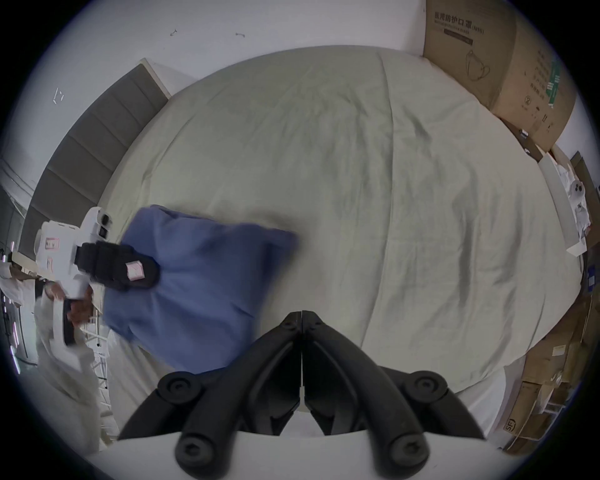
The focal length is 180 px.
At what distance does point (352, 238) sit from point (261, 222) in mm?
102

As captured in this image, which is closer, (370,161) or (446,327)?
(446,327)

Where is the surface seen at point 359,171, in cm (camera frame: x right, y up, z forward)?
(7.3, 8.4, 19.9)

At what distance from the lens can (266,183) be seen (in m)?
0.217

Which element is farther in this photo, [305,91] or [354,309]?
[305,91]

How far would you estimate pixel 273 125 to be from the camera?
26.0 cm

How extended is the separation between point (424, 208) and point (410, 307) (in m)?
0.111

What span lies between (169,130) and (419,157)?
25.01 inches

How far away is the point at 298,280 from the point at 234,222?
0.105m

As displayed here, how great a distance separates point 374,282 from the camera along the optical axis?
0.156 meters

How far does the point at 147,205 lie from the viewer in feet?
0.872

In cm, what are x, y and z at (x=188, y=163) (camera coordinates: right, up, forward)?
(-21.2, 14.7, 27.5)

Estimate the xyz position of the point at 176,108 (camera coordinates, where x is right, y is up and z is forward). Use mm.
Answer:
(-501, 535, 469)

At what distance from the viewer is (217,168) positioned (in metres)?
0.249

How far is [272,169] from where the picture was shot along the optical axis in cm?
22.3

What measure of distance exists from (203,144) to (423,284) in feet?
1.364

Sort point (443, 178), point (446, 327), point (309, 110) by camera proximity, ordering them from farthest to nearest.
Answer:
point (309, 110), point (443, 178), point (446, 327)

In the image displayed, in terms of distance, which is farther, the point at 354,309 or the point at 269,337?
the point at 354,309

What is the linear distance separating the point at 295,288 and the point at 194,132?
0.410m

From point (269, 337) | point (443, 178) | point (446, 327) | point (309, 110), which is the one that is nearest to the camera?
point (269, 337)

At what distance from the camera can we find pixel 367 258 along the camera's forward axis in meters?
0.164

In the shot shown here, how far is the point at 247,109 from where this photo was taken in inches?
11.87

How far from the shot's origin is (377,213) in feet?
0.582
